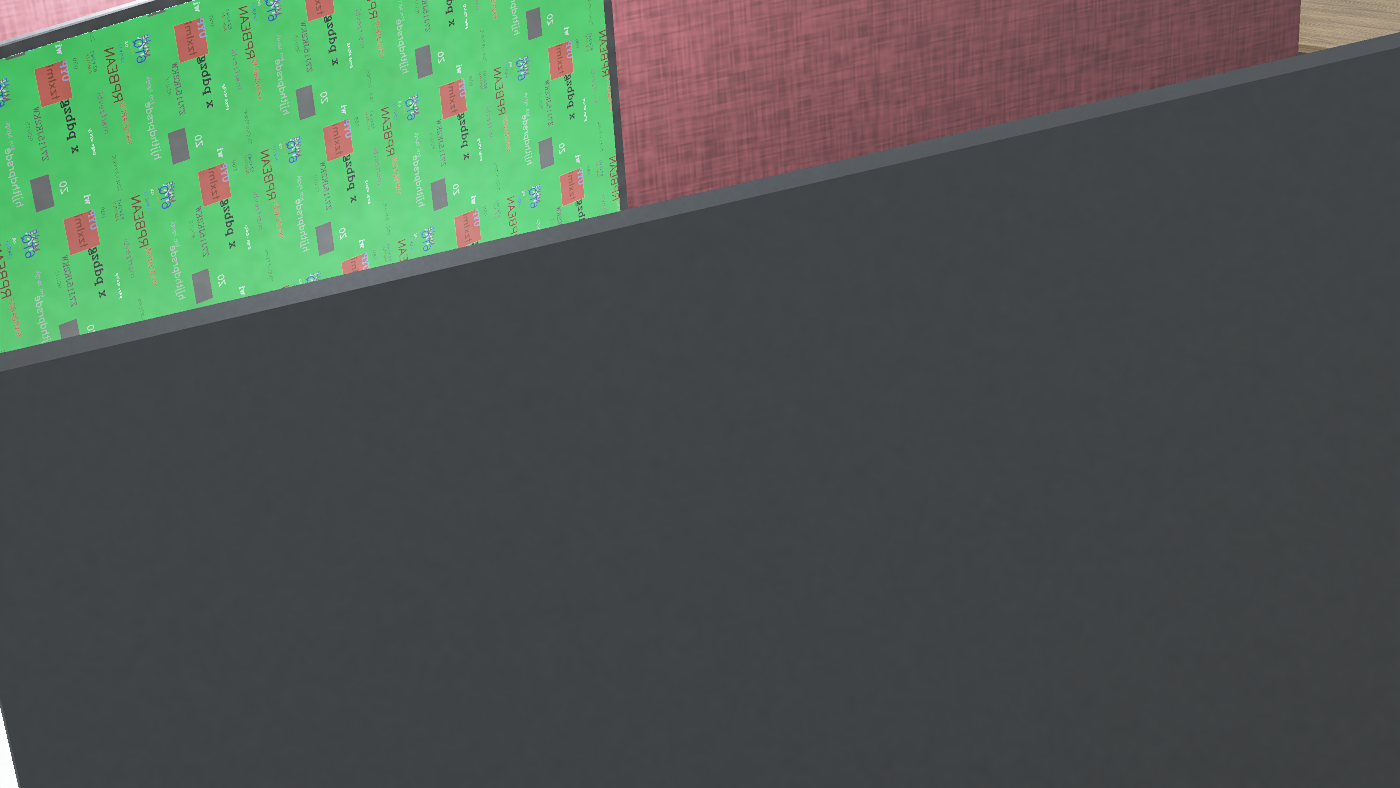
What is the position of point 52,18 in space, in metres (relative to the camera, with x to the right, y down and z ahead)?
(-0.558, -0.323, 2.121)

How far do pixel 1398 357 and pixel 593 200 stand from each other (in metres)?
0.741

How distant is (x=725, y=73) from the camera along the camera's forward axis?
7.926 ft

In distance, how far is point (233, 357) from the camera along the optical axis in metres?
1.170

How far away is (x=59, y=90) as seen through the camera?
1.641m

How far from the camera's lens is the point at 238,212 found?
5.809 ft

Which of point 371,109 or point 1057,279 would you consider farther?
point 371,109

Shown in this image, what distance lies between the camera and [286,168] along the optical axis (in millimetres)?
1788

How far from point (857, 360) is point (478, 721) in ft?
0.919

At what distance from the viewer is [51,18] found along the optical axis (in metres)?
2.121

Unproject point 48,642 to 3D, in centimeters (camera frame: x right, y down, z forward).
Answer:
(-31.5, 12.0, 119.0)

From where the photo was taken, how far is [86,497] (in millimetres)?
1168

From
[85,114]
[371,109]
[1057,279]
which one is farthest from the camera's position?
[371,109]

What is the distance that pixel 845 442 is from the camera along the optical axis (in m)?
1.341

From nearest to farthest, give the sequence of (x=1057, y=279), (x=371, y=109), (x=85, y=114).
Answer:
(x=1057, y=279) < (x=85, y=114) < (x=371, y=109)

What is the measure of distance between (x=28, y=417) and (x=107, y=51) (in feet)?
1.896

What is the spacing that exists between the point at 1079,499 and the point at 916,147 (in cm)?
25.3

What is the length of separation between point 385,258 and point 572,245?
0.679 meters

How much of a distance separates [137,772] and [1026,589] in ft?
1.706

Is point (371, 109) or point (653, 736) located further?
point (371, 109)

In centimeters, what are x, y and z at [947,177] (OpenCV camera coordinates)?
(13.1, -11.4, 129.9)

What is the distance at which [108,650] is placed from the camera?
1205mm
